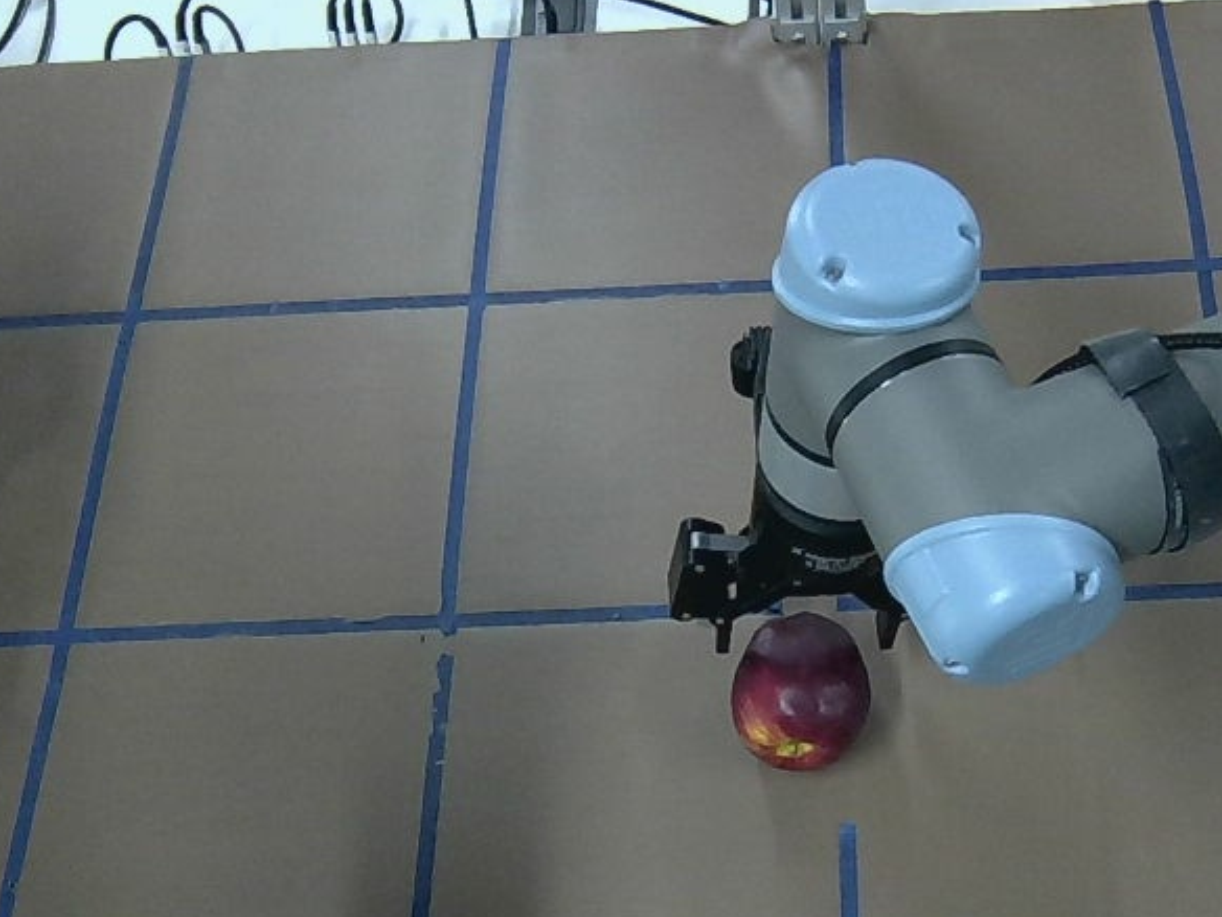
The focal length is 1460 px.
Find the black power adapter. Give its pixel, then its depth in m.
(574, 9), 1.166 m
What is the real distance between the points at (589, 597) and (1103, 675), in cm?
31.4
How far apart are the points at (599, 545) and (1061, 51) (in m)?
0.50
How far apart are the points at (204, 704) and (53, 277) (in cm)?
36.8
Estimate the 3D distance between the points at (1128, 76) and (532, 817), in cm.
66.3
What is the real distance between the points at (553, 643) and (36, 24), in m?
0.80
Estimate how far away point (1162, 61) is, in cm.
104.4
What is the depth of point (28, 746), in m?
0.88
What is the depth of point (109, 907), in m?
0.83
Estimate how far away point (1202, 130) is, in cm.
101.8
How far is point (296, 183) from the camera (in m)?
1.04
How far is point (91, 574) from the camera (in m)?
0.92
